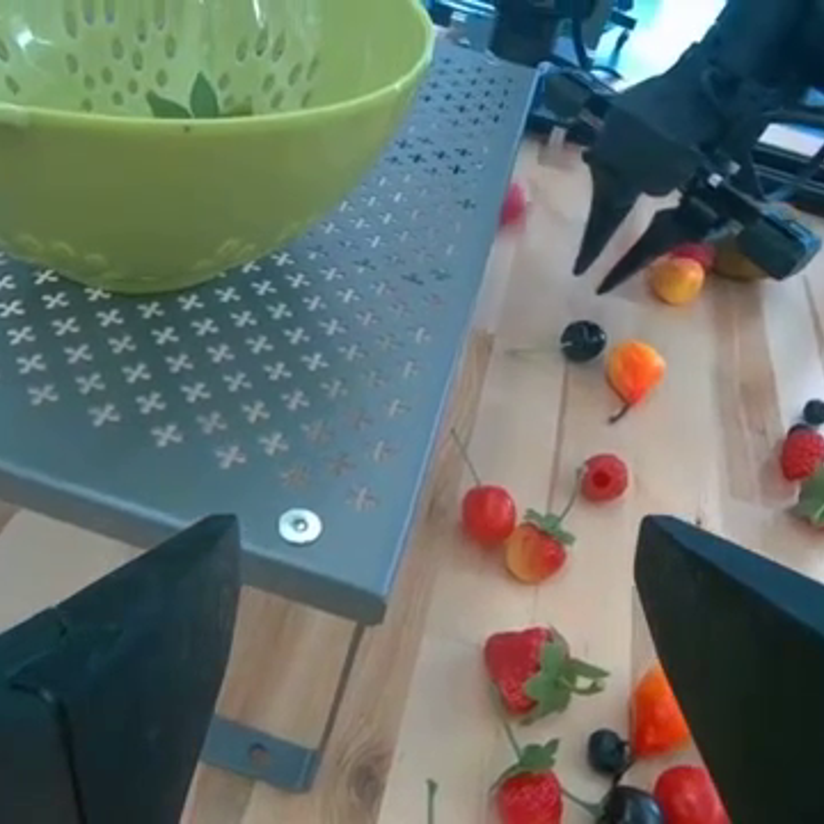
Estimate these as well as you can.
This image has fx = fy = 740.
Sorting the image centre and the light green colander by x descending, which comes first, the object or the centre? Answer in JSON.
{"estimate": "the centre"}

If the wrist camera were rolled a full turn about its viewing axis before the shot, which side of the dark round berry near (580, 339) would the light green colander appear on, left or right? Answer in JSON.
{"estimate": "left"}

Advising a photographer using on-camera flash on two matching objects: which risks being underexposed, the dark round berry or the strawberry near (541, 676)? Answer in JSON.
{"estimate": "the dark round berry"}

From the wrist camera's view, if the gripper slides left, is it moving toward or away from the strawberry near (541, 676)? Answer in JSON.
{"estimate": "away from"}

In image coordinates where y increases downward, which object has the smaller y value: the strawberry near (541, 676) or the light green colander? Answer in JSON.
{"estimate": "the light green colander"}

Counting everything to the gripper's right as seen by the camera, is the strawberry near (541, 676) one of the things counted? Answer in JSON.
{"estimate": "yes"}

